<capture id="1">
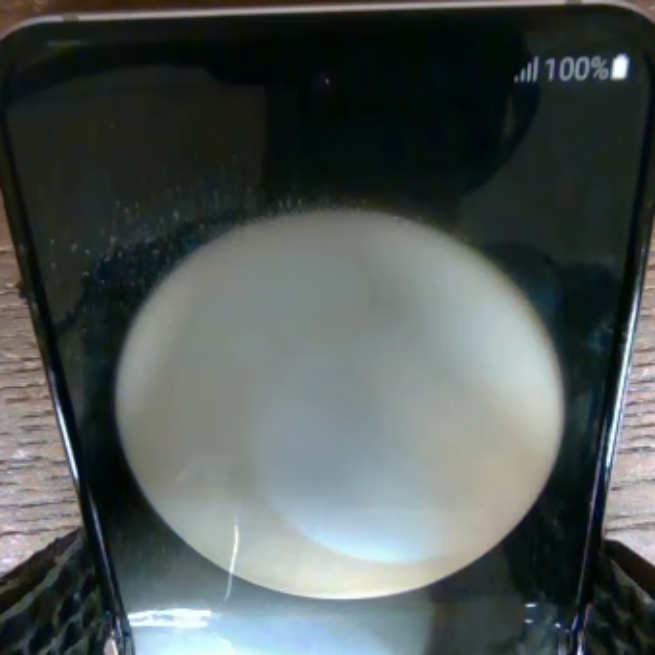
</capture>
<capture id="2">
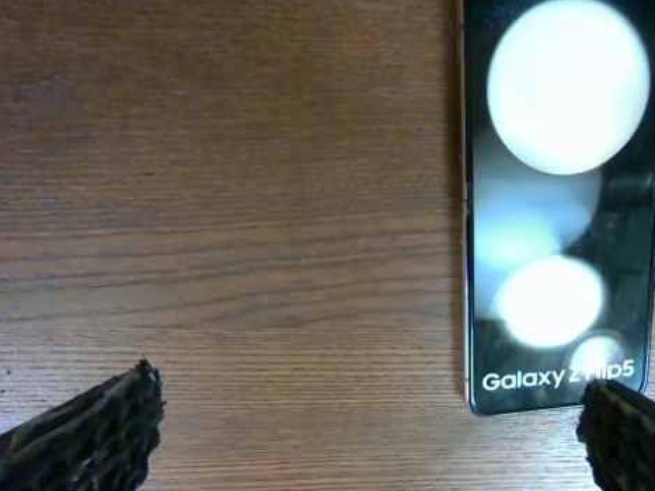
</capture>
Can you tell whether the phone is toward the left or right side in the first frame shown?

right

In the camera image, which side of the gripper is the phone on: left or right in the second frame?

right

